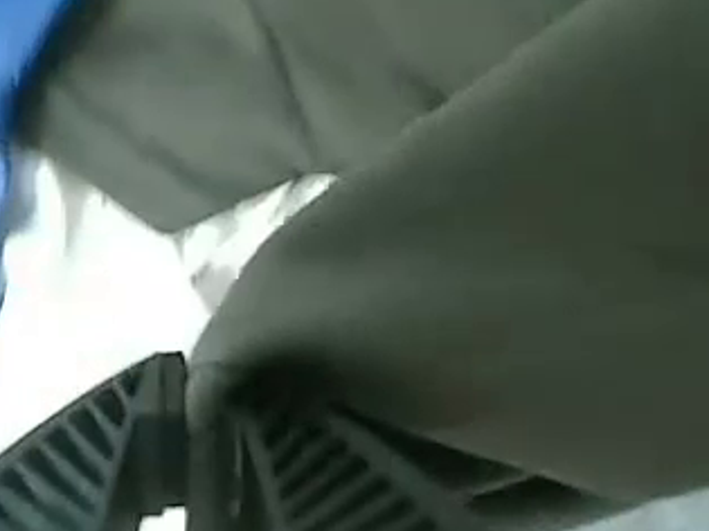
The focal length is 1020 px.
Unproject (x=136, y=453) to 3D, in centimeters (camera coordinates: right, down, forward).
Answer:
(-2.5, 2.1, 11.6)

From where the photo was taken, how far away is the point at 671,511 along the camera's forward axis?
0.246m

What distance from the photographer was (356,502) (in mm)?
104

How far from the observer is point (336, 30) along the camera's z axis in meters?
0.243

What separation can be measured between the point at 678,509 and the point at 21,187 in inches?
6.90

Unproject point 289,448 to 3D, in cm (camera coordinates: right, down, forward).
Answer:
(-0.7, 2.0, 11.3)

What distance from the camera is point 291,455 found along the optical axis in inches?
4.46

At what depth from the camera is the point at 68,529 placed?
9.7 centimetres

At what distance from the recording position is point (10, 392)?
252 mm

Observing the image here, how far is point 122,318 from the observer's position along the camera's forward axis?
247 millimetres

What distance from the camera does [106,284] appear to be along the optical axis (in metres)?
0.251

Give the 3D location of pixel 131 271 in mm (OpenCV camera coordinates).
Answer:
(-55, 2, 249)

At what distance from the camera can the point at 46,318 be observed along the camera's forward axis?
252 mm
